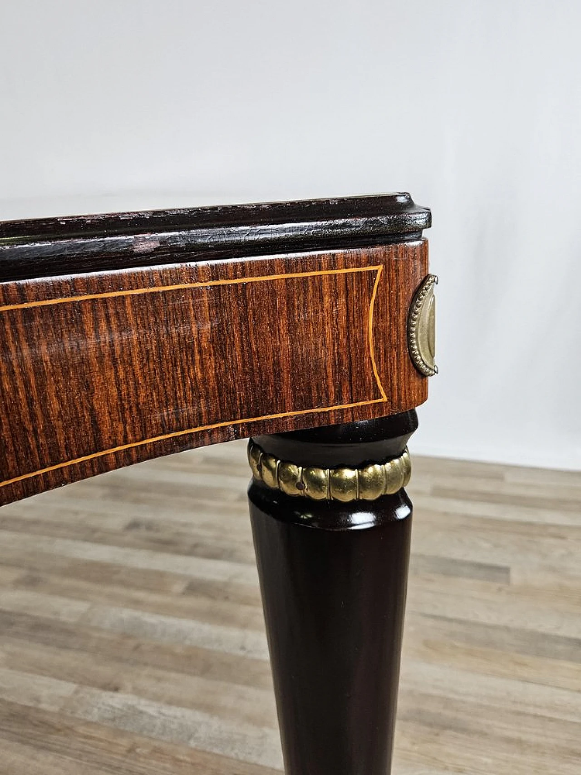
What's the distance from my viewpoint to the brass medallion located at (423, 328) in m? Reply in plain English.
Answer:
The depth is 0.511 m.
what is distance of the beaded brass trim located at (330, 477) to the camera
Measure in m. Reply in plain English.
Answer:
The camera is 0.528 m from the beaded brass trim located at (330, 477).
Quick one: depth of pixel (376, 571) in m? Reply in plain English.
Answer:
Looks like 0.545 m.
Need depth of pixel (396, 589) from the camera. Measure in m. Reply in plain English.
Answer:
I'd estimate 0.557 m.
